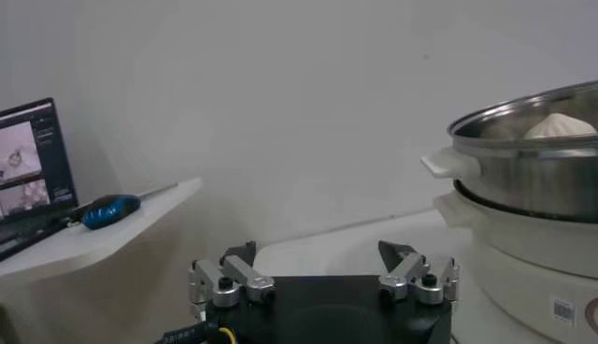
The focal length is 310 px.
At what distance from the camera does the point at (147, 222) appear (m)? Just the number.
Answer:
0.443
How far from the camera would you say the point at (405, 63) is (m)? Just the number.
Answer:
0.627
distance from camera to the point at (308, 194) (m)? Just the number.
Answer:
0.723
